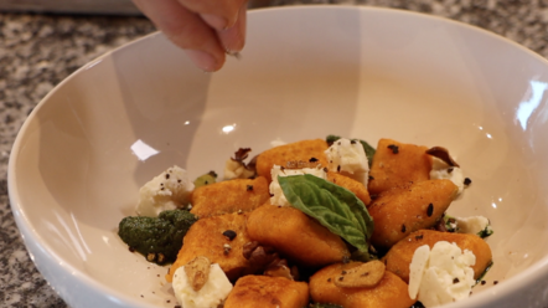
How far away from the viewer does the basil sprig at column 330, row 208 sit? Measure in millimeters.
354 mm

